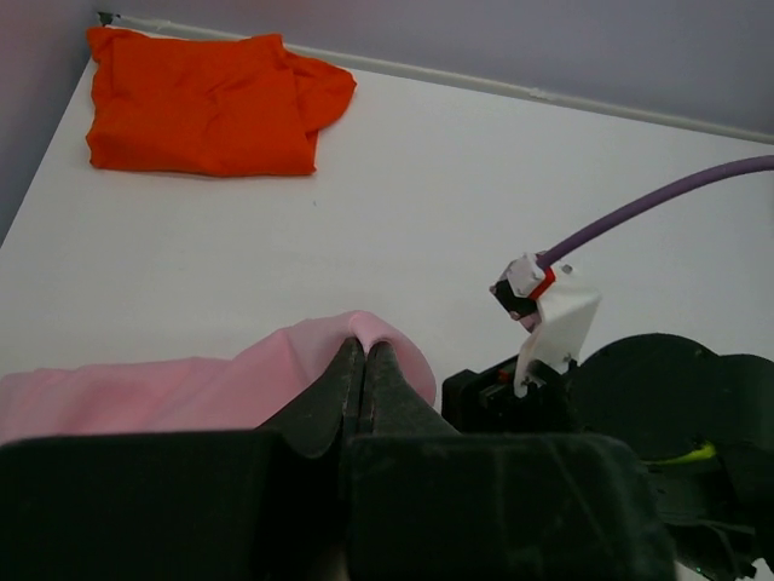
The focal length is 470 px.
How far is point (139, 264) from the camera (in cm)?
44.6
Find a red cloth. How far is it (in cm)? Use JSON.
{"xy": [213, 108], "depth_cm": 52.0}
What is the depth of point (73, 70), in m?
0.56
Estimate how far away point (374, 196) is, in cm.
54.2
